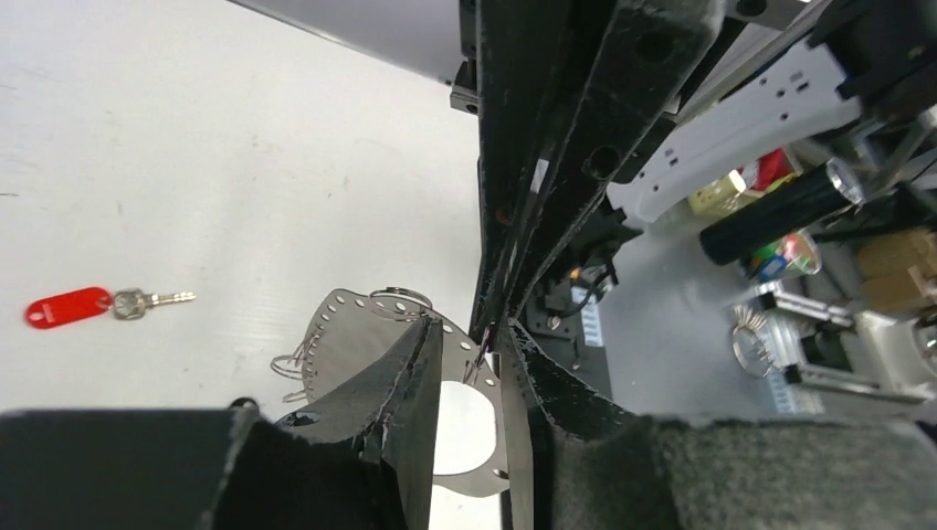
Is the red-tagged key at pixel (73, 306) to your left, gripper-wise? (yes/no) Yes.
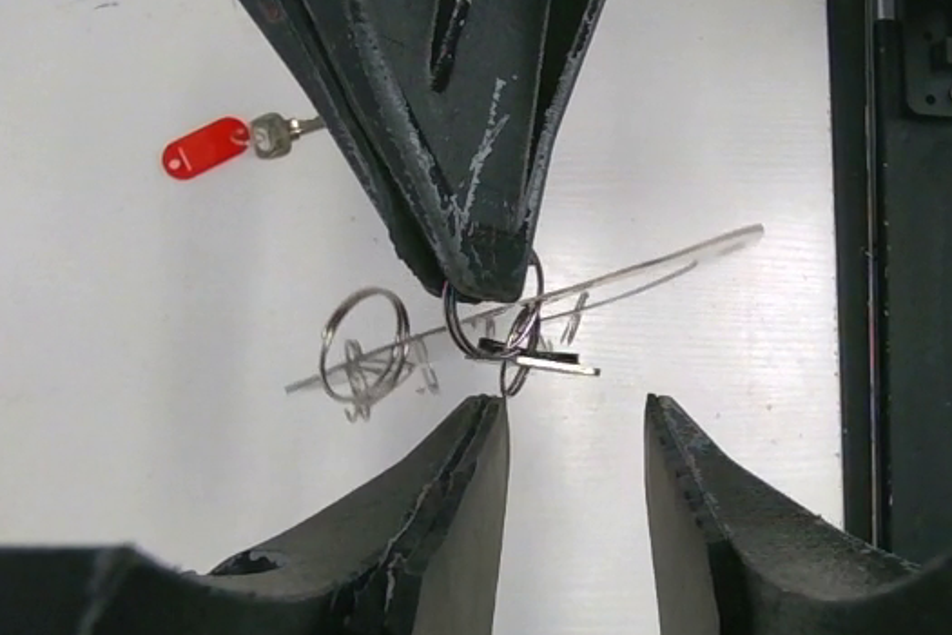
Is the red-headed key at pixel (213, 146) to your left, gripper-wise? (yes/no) Yes.
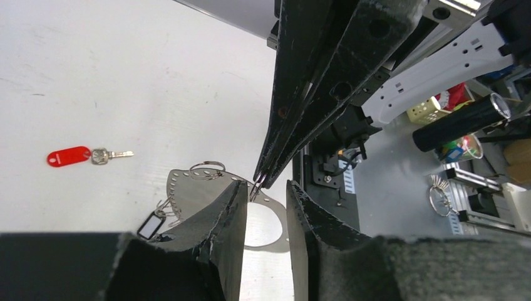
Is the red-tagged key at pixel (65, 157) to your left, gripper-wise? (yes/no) Yes.
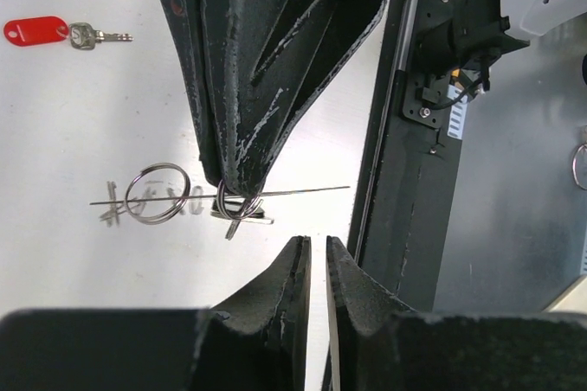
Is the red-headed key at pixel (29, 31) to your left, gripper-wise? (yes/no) Yes.
